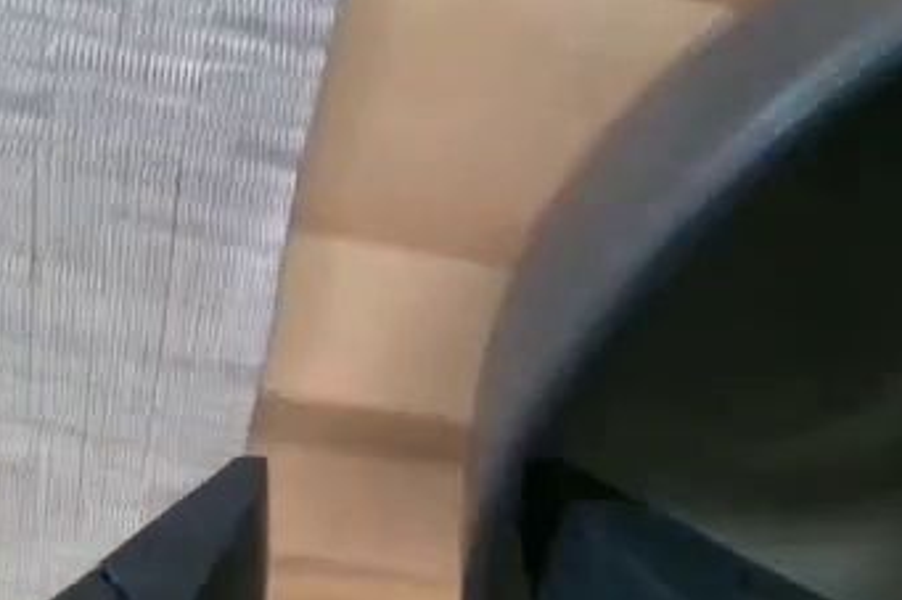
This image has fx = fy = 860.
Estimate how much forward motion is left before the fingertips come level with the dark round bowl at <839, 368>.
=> Approx. 36 mm
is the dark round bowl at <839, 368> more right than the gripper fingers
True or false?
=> True
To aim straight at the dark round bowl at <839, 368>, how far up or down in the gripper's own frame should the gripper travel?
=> Up by 2 mm
